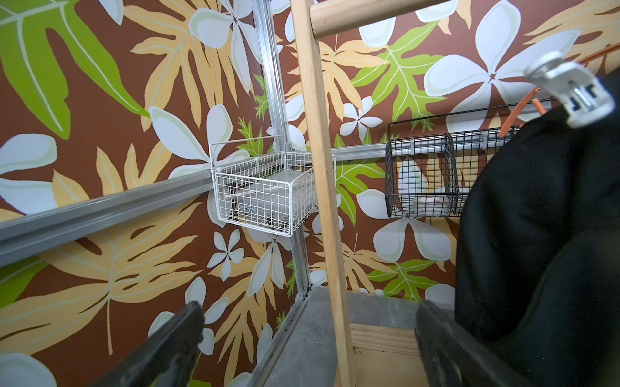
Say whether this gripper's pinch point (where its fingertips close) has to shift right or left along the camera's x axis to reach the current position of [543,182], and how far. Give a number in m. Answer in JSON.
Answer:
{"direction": "right", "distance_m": 0.166}

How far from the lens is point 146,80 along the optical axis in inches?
11.94

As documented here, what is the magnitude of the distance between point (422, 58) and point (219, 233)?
53.0 cm

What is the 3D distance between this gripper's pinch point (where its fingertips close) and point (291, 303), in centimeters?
66.3

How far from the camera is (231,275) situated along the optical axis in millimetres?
451

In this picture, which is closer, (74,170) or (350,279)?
(74,170)

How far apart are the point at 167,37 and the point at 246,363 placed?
616mm

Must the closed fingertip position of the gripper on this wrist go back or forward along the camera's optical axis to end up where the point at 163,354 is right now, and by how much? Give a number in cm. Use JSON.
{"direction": "back", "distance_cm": 2.5}

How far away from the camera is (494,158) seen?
17.2cm

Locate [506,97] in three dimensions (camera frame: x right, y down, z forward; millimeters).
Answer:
(381, -170, 417)

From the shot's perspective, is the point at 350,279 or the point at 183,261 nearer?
the point at 183,261

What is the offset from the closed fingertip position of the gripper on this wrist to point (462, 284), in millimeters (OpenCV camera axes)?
(146, 32, 112)

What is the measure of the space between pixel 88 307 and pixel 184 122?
258 millimetres

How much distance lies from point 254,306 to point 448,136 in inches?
21.95

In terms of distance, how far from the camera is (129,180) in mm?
282

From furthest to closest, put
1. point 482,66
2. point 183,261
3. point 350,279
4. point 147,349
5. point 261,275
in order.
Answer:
1. point 350,279
2. point 261,275
3. point 482,66
4. point 183,261
5. point 147,349

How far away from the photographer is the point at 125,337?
0.277 meters

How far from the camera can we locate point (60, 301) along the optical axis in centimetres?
22.4

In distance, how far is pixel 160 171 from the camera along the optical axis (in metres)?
0.320

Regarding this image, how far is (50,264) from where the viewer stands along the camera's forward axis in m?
0.218

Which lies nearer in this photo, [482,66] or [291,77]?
[482,66]

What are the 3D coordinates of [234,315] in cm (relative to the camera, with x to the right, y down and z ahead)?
(-15.6, 24.4, 45.8)

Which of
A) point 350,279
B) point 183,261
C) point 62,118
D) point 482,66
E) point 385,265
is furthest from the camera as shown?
point 350,279

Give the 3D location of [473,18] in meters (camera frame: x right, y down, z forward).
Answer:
(0.307, -0.302, 0.403)

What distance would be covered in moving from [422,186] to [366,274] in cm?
29.6

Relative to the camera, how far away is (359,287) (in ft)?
2.218

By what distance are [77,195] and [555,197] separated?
43.1 cm
